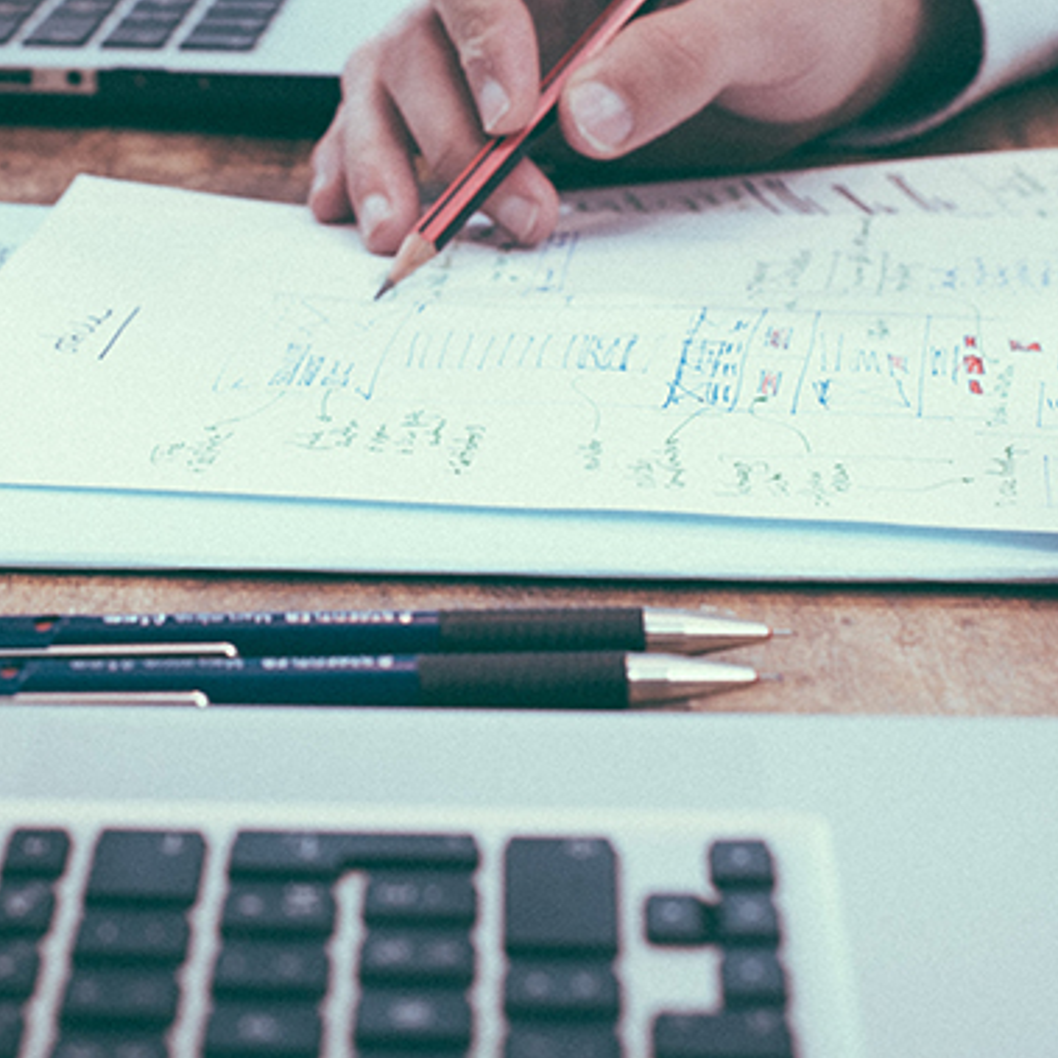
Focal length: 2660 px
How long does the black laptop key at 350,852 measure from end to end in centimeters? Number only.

4

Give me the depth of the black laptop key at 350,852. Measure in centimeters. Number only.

39

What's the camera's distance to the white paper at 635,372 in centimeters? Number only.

51

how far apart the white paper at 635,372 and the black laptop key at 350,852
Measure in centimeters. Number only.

15

